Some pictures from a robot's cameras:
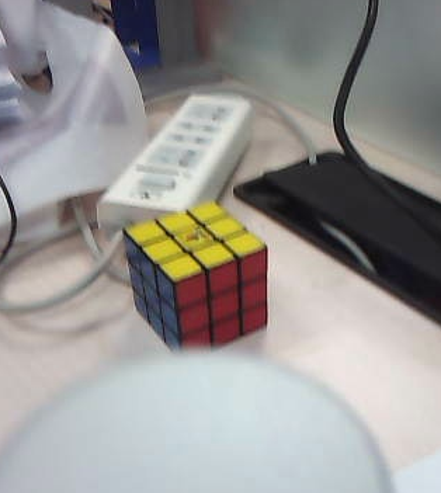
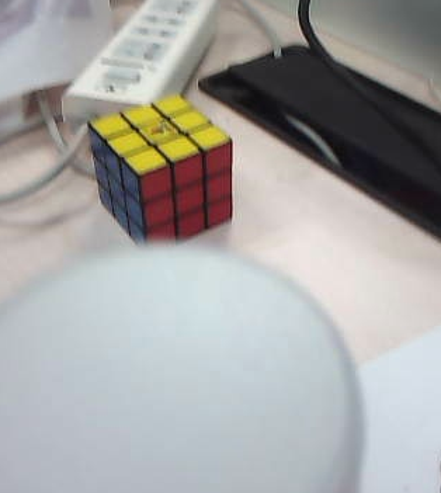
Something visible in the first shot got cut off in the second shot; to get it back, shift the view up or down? up
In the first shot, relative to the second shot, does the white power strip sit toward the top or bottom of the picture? bottom
